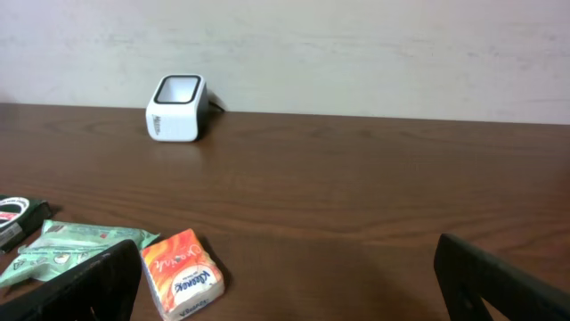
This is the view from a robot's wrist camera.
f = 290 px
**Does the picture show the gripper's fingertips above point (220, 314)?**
yes

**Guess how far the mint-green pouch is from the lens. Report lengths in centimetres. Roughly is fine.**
roughly 27 centimetres

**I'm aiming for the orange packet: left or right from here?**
left

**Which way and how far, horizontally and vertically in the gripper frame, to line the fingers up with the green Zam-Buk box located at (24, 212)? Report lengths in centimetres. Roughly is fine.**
left by 28 centimetres / down by 11 centimetres

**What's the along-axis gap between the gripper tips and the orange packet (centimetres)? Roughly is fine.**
roughly 10 centimetres

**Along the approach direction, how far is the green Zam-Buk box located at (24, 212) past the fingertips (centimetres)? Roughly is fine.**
roughly 19 centimetres

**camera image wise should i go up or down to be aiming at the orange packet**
down

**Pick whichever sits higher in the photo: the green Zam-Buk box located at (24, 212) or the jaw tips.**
the green Zam-Buk box located at (24, 212)

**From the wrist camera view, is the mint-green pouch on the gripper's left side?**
yes

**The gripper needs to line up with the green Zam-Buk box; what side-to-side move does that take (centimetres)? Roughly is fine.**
left by 28 centimetres

